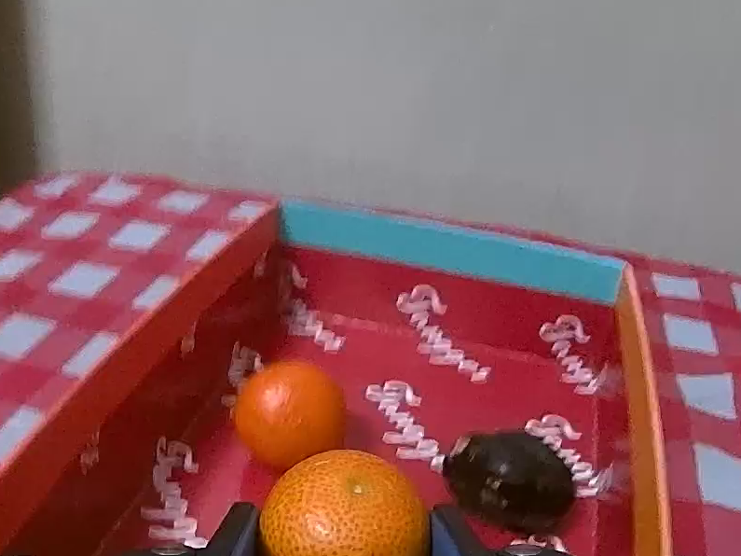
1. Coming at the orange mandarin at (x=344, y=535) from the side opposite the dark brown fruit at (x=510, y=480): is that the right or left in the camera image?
left
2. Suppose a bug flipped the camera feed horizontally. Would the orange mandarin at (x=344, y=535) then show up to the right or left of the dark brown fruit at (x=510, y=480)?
right
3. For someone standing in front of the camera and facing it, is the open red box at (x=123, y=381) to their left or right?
right
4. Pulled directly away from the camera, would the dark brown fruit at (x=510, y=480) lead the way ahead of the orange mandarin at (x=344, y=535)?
yes
